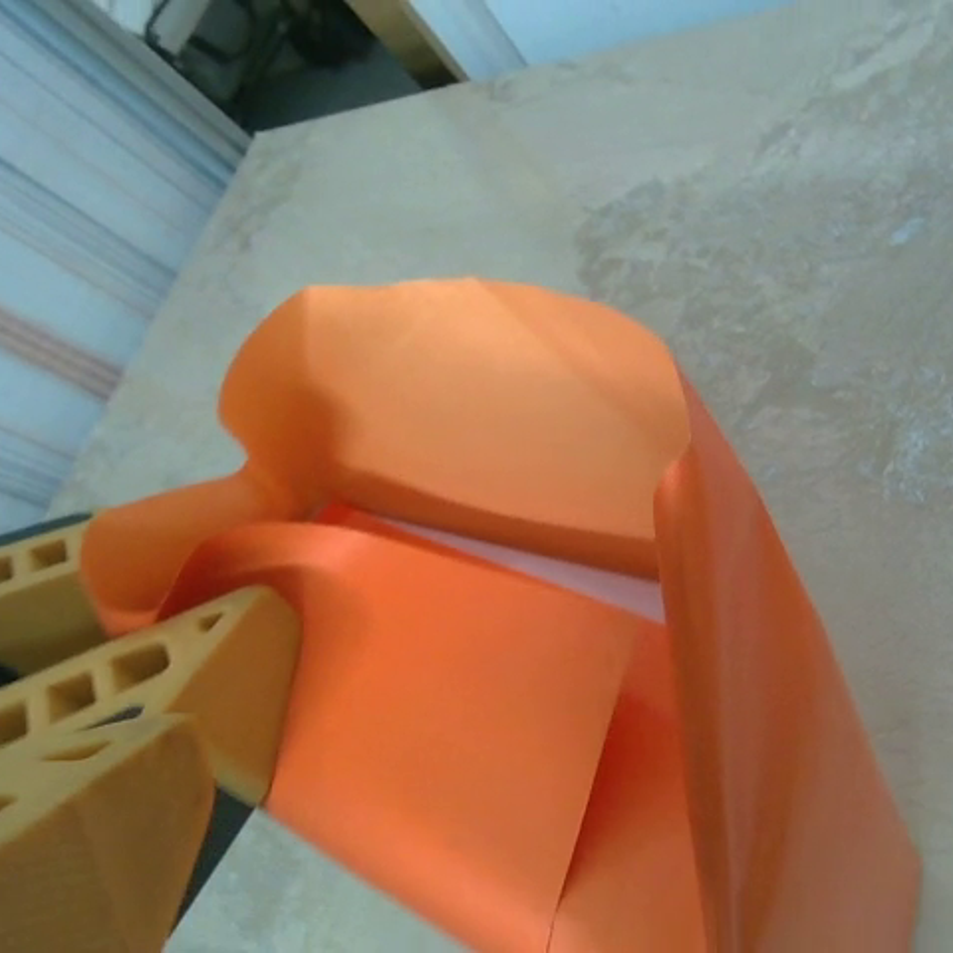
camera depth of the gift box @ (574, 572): 161 mm.
